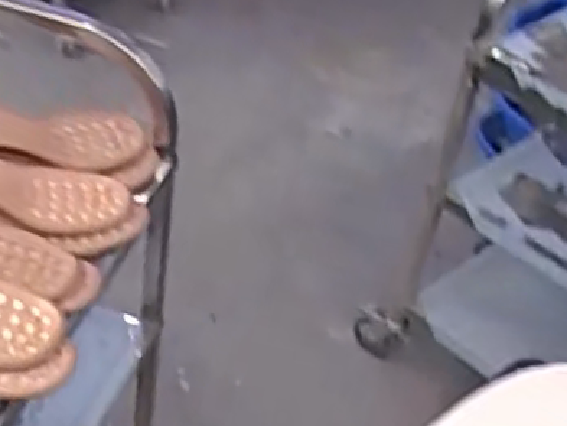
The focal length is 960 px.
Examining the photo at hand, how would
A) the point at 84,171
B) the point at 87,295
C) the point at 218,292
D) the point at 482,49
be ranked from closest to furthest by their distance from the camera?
1. the point at 87,295
2. the point at 84,171
3. the point at 482,49
4. the point at 218,292

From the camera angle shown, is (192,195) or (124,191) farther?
(192,195)

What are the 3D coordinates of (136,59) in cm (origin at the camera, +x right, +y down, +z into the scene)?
(-16.7, -17.3, 108.2)

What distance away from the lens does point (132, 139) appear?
3.733ft

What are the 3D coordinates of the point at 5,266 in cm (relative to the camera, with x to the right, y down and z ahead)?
(-27.7, 5.3, 94.6)

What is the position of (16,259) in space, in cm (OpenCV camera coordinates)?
(-26.7, 4.6, 95.2)

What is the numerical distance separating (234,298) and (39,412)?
0.809 meters

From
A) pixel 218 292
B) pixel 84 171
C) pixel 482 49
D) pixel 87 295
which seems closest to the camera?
pixel 87 295

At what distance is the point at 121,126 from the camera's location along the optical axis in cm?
113.9

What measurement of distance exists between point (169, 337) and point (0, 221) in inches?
39.13

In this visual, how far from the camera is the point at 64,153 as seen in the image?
3.461 feet

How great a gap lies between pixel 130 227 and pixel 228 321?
3.042ft

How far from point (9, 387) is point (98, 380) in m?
0.368

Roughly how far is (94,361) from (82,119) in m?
0.310

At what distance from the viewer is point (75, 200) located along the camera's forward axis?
1.036 m

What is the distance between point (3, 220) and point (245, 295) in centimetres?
101.1

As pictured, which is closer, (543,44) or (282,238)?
(543,44)

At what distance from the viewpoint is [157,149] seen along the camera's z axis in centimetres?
115.2

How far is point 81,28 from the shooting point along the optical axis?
42.75 inches

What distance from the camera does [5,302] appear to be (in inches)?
34.94

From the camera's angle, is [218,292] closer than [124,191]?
No

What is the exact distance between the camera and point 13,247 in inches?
37.61

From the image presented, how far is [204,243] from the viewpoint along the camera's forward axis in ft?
6.537
